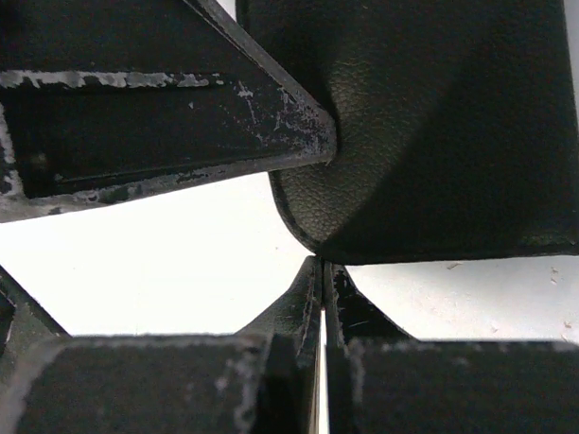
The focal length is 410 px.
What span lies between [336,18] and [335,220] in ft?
0.217

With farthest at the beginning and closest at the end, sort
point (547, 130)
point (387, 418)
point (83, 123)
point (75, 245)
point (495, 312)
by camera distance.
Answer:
point (75, 245), point (495, 312), point (547, 130), point (83, 123), point (387, 418)

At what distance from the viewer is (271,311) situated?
0.093m

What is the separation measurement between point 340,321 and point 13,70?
77 millimetres

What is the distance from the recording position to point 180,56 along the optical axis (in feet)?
0.309

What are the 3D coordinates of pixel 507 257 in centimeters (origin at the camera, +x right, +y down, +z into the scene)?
(6.8, 1.3, 12.0)

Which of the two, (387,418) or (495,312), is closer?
(387,418)

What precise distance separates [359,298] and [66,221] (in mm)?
201

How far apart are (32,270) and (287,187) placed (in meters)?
0.200

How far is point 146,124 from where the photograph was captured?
0.302 ft

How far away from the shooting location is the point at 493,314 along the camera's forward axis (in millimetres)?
134

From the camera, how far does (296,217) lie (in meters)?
0.142

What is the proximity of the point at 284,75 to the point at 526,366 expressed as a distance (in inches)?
3.82

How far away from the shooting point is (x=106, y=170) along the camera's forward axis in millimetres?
88

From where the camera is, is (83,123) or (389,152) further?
(389,152)

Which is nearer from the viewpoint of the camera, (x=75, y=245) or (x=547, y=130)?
(x=547, y=130)

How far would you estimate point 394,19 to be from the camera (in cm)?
12.4

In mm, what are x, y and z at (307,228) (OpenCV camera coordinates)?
(6, 4, 140)

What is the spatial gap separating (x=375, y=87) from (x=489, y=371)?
11.0 centimetres

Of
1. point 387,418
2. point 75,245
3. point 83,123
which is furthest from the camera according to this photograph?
point 75,245

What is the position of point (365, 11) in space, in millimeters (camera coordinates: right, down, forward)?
(24, -65, 127)

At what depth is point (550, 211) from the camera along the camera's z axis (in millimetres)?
111

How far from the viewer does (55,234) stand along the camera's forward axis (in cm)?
24.6
